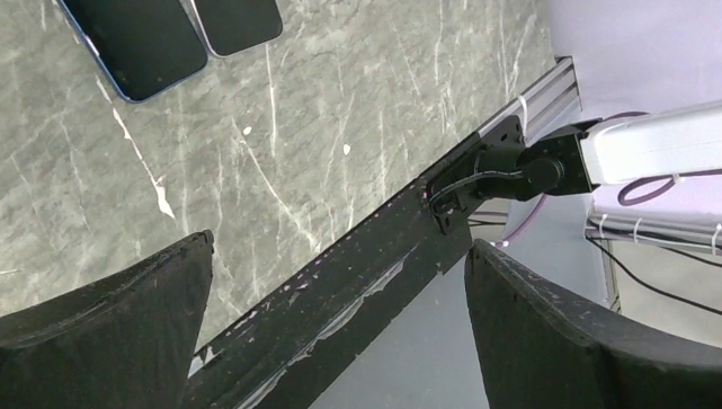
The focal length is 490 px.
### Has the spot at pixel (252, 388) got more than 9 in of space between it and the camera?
yes

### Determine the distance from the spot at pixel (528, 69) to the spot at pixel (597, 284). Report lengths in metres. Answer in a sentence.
The vector from the spot at pixel (528, 69) to the spot at pixel (597, 284) has a length of 0.46 m.

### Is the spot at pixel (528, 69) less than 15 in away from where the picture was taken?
no

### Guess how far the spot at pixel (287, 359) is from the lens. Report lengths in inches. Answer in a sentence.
Seen from the camera, the spot at pixel (287, 359) lies at a depth of 17 in.

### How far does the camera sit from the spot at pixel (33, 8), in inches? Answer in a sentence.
From the viewpoint of this photo, the spot at pixel (33, 8) is 11 in away.

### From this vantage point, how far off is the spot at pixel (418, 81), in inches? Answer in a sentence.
The spot at pixel (418, 81) sits 20 in from the camera.

